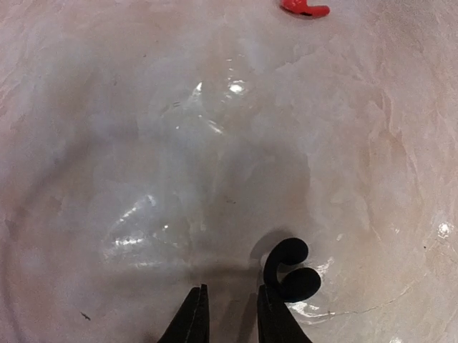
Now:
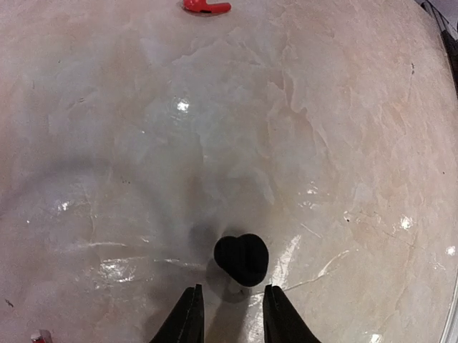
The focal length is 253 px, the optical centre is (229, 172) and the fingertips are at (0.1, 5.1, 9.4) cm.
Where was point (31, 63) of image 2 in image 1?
[110, 54]
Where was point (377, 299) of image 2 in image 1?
[433, 321]
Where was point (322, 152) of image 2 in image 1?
[412, 179]
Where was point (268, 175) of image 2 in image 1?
[366, 201]
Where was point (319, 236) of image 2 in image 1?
[400, 261]
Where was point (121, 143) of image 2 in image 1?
[225, 159]
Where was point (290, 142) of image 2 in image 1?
[386, 167]
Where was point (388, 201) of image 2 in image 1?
out of view
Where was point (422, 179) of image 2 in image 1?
out of view
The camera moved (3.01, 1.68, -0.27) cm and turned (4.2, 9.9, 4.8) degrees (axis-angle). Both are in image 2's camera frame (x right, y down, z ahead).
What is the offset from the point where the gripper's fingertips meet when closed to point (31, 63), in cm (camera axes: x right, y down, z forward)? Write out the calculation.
Match in image 1: (110, 54)
Lens distortion: too large to triangulate
Depth ~ 10.7 cm
Right of the camera ~ -11.7 cm
Down from the camera ~ -6.4 cm
From the fingertips = (right, down, depth) - fingertips = (-11.7, -6.4, 10.7) - (0.1, 5.1, 9.4) = (-11.8, -11.5, 1.3) cm
If I closed now, would that point be between the fingertips? no
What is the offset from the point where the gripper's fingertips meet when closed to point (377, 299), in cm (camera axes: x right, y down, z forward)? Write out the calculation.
Match in image 1: (433, 321)
Lens distortion: too large to triangulate
Depth ~ 12.3 cm
Right of the camera ~ 9.0 cm
Down from the camera ~ 7.8 cm
From the fingertips = (right, down, depth) - fingertips = (9.0, 7.8, 12.3) - (0.1, 5.1, 9.4) = (8.9, 2.7, 2.9) cm
If I closed now, would that point be between the fingertips? no
